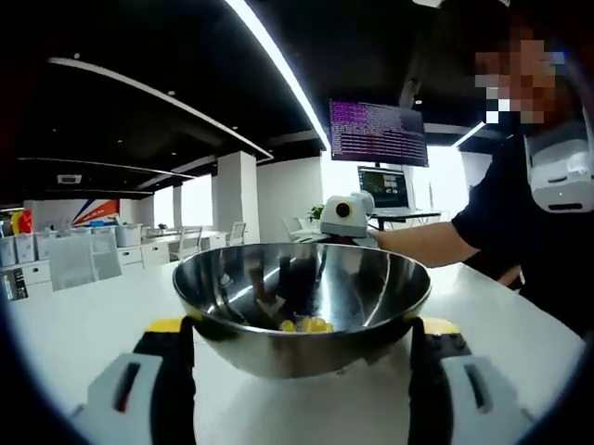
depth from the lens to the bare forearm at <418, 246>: 33.7 cm
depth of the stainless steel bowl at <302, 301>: 20.2 cm
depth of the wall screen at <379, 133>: 91.1 cm
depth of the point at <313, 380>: 16.2 cm
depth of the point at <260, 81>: 217.3 cm
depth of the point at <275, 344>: 6.4 cm
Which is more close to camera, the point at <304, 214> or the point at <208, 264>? the point at <208, 264>
